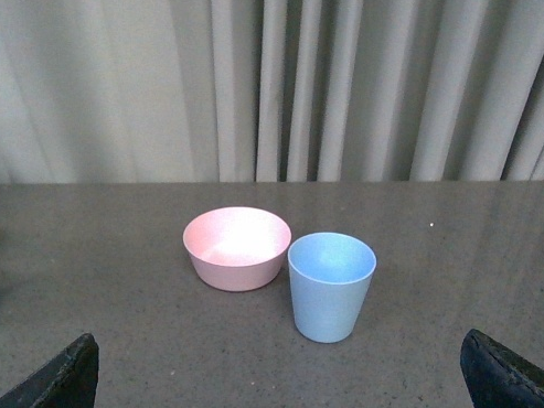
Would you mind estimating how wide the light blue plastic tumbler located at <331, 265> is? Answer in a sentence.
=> For the light blue plastic tumbler located at <331, 265>, the width is 66 mm.
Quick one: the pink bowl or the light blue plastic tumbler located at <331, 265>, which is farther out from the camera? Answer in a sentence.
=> Of the light blue plastic tumbler located at <331, 265> and the pink bowl, the one with the larger depth is the pink bowl.
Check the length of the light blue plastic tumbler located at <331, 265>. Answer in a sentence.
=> Measured end to end, the light blue plastic tumbler located at <331, 265> is approximately 103 mm.
